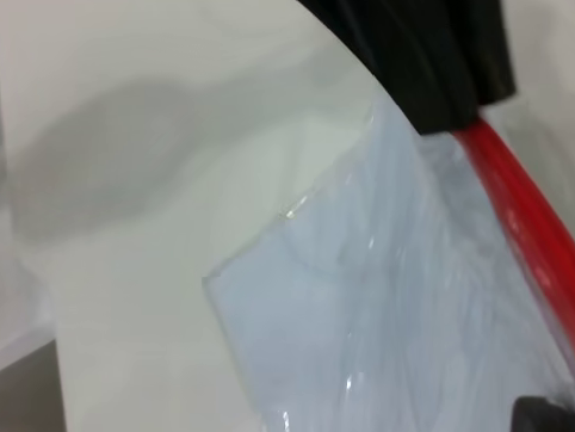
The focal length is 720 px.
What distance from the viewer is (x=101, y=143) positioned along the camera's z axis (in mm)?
512

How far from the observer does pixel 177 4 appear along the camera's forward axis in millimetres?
541

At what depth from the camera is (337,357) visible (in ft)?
1.168

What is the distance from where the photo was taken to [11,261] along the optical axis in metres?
1.057

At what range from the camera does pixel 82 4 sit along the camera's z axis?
0.598 meters

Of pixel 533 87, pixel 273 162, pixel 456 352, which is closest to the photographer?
pixel 456 352

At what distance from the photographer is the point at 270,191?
0.424 meters

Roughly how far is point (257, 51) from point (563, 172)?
0.221m

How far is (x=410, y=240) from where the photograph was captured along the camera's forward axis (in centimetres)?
35.9

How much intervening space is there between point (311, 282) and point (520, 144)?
0.126m

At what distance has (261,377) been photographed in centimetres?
37.1

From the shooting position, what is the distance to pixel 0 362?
0.983m

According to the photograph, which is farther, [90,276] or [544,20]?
[90,276]

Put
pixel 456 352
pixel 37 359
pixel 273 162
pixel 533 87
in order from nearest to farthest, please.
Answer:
pixel 456 352
pixel 533 87
pixel 273 162
pixel 37 359

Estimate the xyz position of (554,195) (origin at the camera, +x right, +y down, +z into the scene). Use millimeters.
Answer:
(124, -10, 341)

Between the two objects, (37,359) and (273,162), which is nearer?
(273,162)

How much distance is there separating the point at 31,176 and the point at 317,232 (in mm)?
247

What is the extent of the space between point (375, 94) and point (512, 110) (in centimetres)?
8.0

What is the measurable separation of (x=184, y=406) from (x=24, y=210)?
0.214m

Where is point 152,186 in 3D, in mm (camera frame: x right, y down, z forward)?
(-87, -19, 470)

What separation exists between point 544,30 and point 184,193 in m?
0.226

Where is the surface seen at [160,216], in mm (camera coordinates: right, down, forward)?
(-80, 0, 455)
